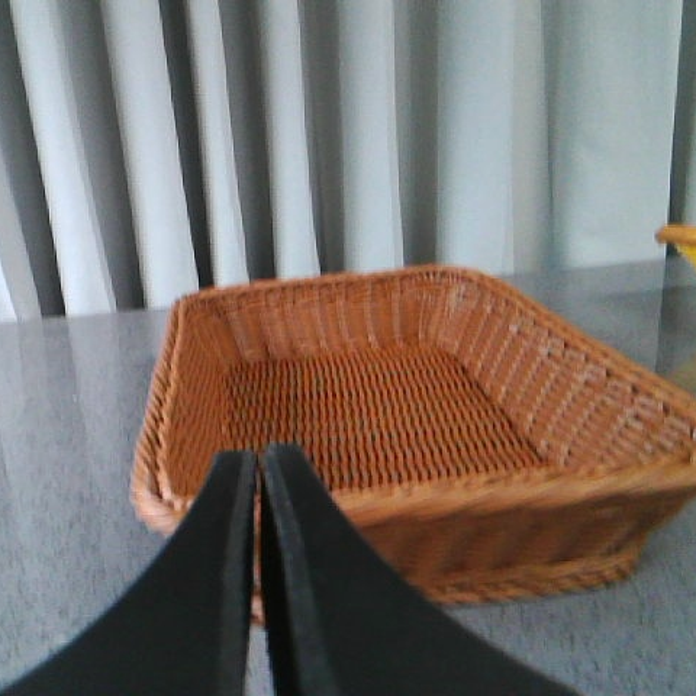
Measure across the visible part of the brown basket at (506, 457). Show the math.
Real size ≈ 26.5 cm
Edge pixels: (159, 361), (695, 495)
Apparent size = √((695 − 159)² + (495 − 361)²) = 552 px
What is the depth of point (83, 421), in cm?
49.9
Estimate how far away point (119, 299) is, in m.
0.786
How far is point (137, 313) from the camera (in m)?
0.747
